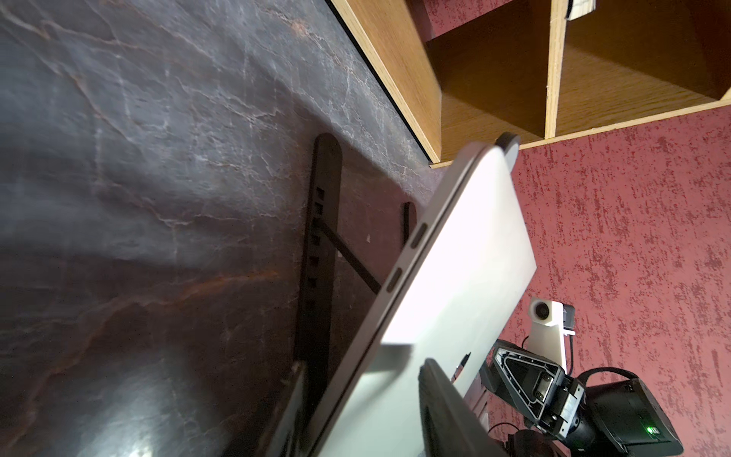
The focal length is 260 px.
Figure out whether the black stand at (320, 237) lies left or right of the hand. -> left
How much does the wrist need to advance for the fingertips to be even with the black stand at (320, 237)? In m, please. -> 0.100 m
